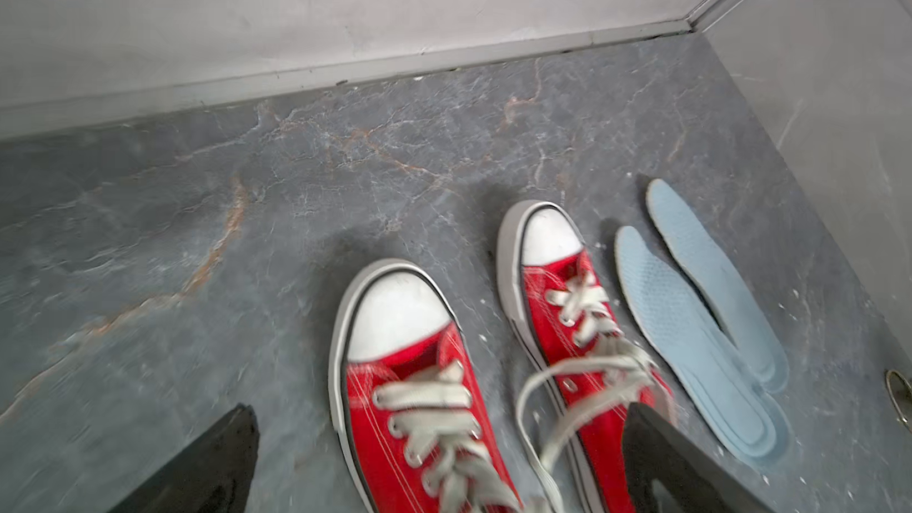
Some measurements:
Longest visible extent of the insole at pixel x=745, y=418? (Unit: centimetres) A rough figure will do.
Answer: Roughly 26 cm
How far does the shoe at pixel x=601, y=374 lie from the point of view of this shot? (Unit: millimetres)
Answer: Roughly 252 mm
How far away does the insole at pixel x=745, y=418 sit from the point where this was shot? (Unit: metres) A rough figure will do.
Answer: Roughly 0.36 m
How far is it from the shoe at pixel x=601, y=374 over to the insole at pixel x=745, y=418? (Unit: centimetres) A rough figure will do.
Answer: Roughly 23 cm
